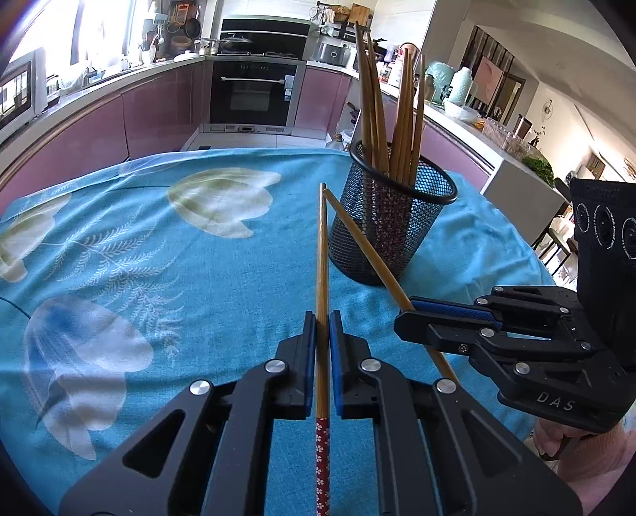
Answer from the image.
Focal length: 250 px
Camera-wise, the point at (247,431) or the point at (300,115), which is closer?
A. the point at (247,431) B. the point at (300,115)
Answer: A. the point at (247,431)
How far away from the viewer does the point at (356,211) sit?
A. 0.179 meters B. 0.354 meters
Answer: A. 0.179 meters
Which is further into the scene, the point at (360,406) or the point at (167,214)?
A. the point at (167,214) B. the point at (360,406)
Answer: A. the point at (167,214)
In this image, which is closer: the point at (380,336) or the point at (252,70)?
A. the point at (380,336) B. the point at (252,70)
Answer: A. the point at (380,336)
Report the point-to-point distance between the point at (252,70) and the point at (167,214).
A. 2.185 meters B. 0.586 meters C. 1.409 meters D. 0.908 meters
Answer: A. 2.185 meters
